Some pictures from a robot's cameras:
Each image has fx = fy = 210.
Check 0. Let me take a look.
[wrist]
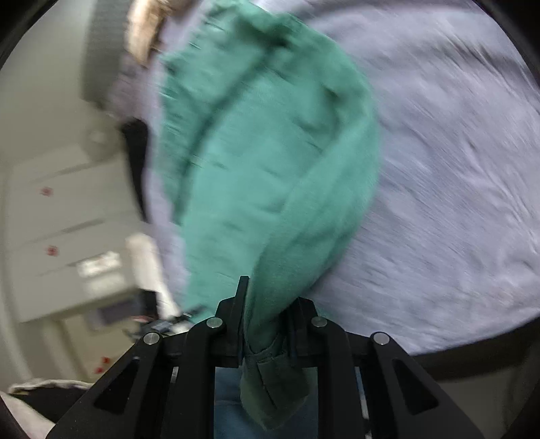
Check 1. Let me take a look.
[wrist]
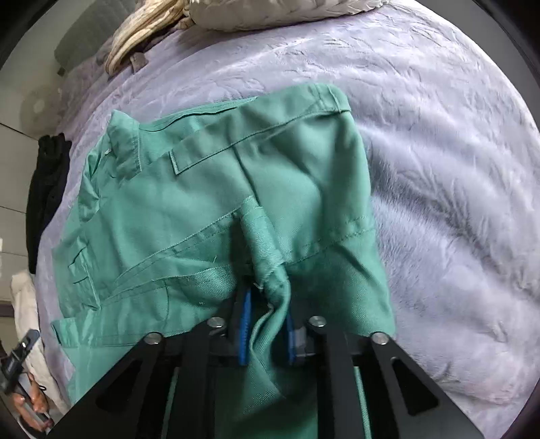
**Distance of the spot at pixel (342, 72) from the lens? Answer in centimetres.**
Around 13 cm.

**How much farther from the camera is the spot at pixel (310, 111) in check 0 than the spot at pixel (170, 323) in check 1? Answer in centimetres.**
3 cm.

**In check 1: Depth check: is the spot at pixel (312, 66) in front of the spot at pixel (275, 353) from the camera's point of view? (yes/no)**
No.

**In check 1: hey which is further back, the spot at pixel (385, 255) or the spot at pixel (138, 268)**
The spot at pixel (138, 268).

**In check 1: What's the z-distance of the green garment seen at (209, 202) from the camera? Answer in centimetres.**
Around 13 cm.

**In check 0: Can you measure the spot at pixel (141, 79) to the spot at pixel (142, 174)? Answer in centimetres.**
Around 58 cm.

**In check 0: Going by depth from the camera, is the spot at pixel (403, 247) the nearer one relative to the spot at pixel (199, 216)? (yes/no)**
Yes.

